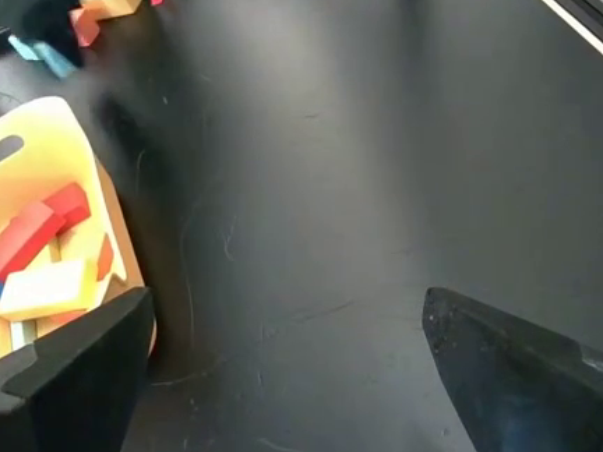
- Could you work out the distance between the surface at column 98, row 0 and the surface at column 183, row 53, in centimetres? Return JSON.
- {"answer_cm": 16.2}
- Farther one, the surface at column 88, row 286 or the surface at column 187, row 211? Return JSON.
- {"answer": "surface at column 187, row 211"}
- How much further from the camera does the surface at column 494, row 21 appear to be than the surface at column 480, row 152, in centimetres? Return JSON.
- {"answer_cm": 6.9}
- Distance, the surface at column 88, row 286 to the surface at column 480, row 152, in centimetres? Return JSON.
- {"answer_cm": 26.5}
- i need the depth for the surface at column 183, row 53
Give it in centimetres. Return JSON.
- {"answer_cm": 44.4}
- In terms of distance to the camera, which is greater: the surface at column 98, row 0 or the surface at column 436, row 67? Return JSON.
- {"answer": "surface at column 98, row 0"}
